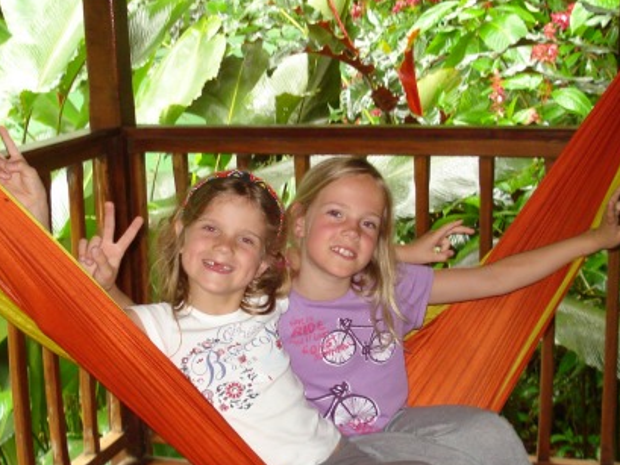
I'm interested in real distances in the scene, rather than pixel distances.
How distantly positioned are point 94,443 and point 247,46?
135 cm

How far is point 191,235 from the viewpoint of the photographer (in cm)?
167

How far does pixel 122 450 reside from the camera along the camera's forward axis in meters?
2.47

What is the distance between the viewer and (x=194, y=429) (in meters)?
1.48

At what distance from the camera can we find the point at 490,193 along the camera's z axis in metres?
2.17

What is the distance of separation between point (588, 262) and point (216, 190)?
55.6 inches

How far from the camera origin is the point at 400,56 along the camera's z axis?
3526 mm

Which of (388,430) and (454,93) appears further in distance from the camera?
(454,93)

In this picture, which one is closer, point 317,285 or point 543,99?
point 317,285

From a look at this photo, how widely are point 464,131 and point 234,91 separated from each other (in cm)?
121

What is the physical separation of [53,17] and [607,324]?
1.49 m

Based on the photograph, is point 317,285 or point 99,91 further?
point 99,91

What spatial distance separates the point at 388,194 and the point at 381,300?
18 centimetres

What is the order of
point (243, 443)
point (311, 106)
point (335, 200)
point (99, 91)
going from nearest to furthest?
1. point (243, 443)
2. point (335, 200)
3. point (99, 91)
4. point (311, 106)

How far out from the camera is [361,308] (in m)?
1.78

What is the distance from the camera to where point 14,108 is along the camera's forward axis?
9.59 ft

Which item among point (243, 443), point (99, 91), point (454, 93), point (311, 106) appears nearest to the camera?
point (243, 443)

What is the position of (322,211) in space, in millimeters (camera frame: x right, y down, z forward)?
(20, -35, 1743)

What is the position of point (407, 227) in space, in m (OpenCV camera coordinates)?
(0.33, -0.02, 3.51)

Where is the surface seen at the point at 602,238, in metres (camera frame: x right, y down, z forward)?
(0.50, 0.01, 1.79)

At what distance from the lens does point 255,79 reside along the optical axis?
3.16 metres

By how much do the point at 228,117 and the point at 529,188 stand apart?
92 centimetres

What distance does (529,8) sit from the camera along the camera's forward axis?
3.94m
